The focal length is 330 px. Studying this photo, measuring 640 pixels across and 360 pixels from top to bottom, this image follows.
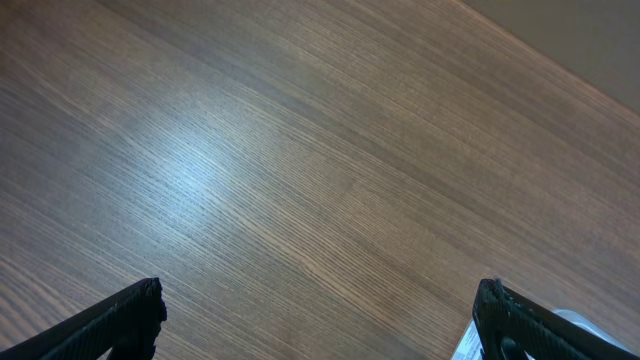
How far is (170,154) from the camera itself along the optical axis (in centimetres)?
30.0

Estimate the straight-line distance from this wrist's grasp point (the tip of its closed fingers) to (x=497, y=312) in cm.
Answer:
4.8

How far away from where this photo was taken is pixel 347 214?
309mm

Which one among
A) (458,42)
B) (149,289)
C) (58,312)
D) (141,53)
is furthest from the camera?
(458,42)

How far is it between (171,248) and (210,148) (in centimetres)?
9.6

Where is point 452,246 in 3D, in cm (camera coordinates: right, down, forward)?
(12.8, 6.4, 31.5)

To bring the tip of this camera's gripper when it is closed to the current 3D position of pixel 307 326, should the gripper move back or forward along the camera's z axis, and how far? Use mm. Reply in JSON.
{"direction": "forward", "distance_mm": 180}

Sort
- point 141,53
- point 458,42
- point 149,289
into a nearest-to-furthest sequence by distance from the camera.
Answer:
point 149,289 → point 141,53 → point 458,42

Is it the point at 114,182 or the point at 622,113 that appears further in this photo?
the point at 622,113

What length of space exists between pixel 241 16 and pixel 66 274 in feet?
0.979

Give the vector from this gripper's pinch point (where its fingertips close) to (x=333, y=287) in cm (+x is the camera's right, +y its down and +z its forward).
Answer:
(1.2, 6.1, 19.3)

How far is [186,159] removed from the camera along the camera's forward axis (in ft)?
0.987

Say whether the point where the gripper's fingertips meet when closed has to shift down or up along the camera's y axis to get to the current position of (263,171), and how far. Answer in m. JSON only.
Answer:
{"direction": "up", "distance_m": 0.042}

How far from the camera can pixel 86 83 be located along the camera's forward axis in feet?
1.007

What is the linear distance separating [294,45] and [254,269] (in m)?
0.238

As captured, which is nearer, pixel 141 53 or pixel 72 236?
pixel 72 236

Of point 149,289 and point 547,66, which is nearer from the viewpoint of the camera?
point 149,289

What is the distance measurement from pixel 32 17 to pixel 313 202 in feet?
1.090

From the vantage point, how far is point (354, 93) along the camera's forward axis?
1.144 ft

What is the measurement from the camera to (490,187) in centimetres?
34.0

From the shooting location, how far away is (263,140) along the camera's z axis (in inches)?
12.51

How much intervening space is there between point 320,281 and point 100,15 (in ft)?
1.138

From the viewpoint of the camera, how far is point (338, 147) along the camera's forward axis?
0.328 m

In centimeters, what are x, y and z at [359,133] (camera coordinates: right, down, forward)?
(4.0, -4.9, 33.6)

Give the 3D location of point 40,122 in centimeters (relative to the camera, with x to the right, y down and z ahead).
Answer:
(-25.3, -5.3, 29.0)

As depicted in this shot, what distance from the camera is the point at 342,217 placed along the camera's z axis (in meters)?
0.307
